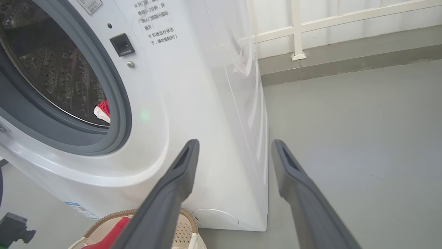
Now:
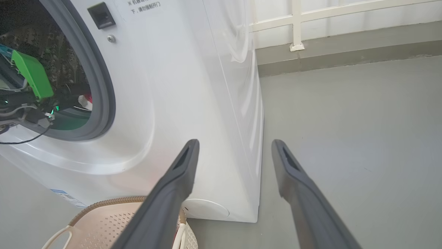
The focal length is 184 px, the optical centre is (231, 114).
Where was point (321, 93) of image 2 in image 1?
[324, 101]
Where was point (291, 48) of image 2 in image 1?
[293, 57]
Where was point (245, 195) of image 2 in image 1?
[254, 204]
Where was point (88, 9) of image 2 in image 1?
[110, 39]
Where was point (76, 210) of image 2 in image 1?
[90, 222]
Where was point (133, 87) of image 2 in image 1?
[149, 106]
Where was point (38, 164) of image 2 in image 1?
[55, 178]
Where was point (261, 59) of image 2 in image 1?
[264, 69]
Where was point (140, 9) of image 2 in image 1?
[159, 41]
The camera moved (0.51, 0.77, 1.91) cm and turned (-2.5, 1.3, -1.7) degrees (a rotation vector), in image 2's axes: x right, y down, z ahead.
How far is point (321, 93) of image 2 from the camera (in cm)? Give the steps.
Match in image 1: (324, 101)
Lens distortion: small
Without the rotation = (324, 101) rotated by (2.5, -1.3, 1.7) degrees = (320, 96)
Shift in y = 96 - 93 = 3 px, too small to triangulate
Depth ~ 75.9 cm
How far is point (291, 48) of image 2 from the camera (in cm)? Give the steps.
Match in image 1: (293, 57)
Lens distortion: small
Without the rotation = (293, 57) rotated by (2.5, -1.3, 1.7) degrees = (291, 50)
Shift in y = 50 - 48 = 2 px, too small to triangulate
Depth ~ 96.2 cm
